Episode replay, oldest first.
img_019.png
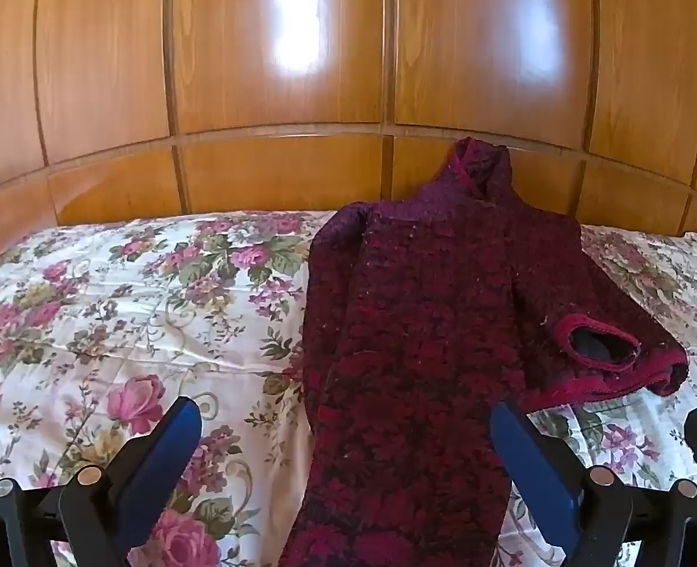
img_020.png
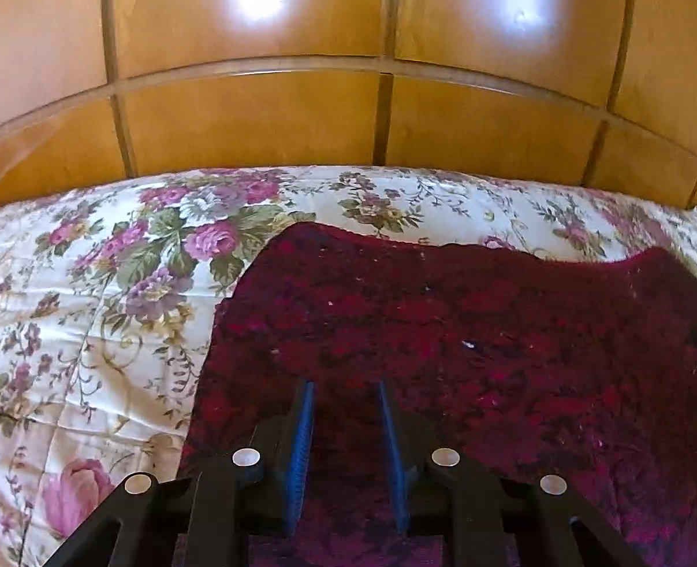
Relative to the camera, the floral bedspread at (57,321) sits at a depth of 22.4cm.
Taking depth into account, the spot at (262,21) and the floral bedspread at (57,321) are 41.2cm apart.
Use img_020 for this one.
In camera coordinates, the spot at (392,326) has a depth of 15.8cm.
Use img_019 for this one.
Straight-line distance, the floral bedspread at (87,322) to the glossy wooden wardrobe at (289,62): 49.3cm.
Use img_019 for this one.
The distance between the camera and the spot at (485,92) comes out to 51.9cm.
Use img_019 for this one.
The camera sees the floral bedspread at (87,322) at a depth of 32.8cm.
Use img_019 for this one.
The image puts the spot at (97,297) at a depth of 37.1cm.
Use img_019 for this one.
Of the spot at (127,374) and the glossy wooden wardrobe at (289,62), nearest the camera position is the spot at (127,374).
